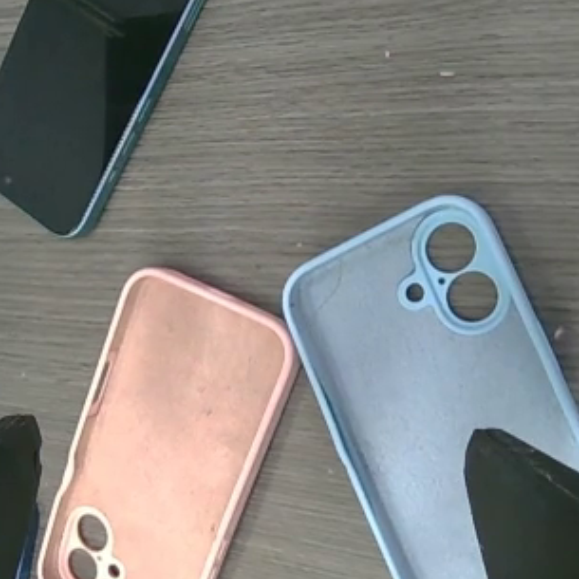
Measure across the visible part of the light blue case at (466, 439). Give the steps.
Actual size ≈ 7.7 cm
Endpoints: (355, 487), (570, 395)
Size in the image = √((570 − 355)² + (487 − 395)²) = 234 px
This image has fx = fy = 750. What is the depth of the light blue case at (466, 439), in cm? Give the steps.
Distance from the camera = focal length × actual size / size in the image = 750 × 7.7 / 234 = 24.7 cm
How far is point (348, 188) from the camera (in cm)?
25.7
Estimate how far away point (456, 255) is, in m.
0.243
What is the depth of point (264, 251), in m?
0.273
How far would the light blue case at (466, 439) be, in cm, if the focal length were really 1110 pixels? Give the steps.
Distance from the camera = focal length × actual size / size in the image = 1110 × 7.7 / 234 = 36.5 cm
